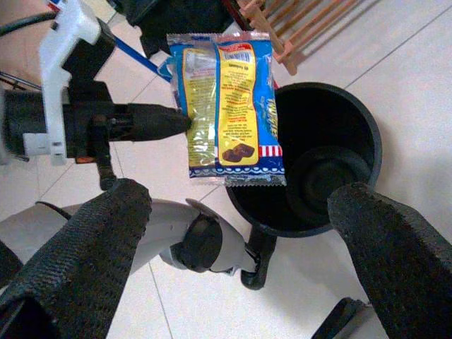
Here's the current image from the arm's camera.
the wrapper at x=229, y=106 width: 9.0 cm
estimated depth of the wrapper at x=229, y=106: 27.3 cm
